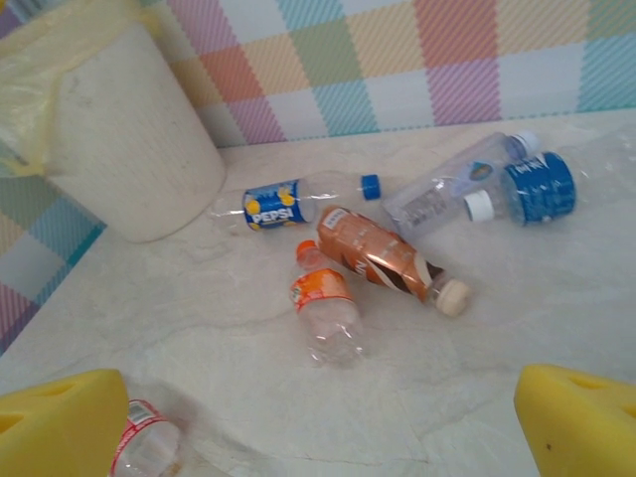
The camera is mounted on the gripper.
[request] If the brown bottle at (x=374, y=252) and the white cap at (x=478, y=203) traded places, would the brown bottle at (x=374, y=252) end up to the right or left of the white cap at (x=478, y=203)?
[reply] Right
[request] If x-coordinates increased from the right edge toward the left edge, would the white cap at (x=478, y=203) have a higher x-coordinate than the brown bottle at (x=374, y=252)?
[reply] No
